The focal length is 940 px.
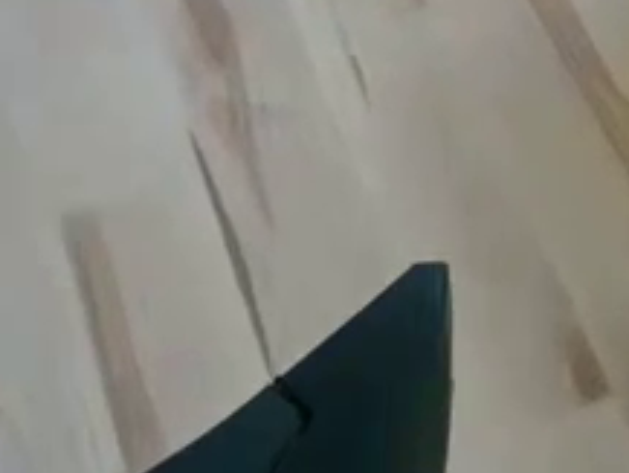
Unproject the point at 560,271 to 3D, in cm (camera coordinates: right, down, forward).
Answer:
(7.3, 1.1, 27.7)

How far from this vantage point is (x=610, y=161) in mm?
286

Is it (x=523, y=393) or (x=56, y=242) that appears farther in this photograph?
(x=56, y=242)

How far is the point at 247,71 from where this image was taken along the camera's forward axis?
0.313 m

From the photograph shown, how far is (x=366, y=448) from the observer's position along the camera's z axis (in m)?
0.067

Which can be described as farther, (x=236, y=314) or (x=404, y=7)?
(x=404, y=7)

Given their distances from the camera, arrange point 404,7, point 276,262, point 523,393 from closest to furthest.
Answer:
1. point 523,393
2. point 276,262
3. point 404,7

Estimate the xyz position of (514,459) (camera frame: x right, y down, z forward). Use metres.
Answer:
(0.055, 0.062, 0.261)

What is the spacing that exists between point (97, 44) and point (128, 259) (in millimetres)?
76

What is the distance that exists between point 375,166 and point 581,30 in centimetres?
8.3

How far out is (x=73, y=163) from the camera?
309 millimetres

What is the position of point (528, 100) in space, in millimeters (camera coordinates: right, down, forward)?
(69, -44, 296)

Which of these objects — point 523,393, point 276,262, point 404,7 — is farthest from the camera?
point 404,7

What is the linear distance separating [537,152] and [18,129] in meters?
0.162

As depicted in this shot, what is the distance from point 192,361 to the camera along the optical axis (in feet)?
0.929

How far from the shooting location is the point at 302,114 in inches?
12.00

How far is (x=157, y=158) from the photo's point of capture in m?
0.306

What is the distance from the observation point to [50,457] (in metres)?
0.280

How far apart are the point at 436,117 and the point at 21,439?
15.0cm

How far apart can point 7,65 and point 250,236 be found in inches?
3.98

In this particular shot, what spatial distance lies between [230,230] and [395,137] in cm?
5.8

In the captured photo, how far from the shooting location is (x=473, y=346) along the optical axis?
273 millimetres

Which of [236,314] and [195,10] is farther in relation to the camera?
[195,10]
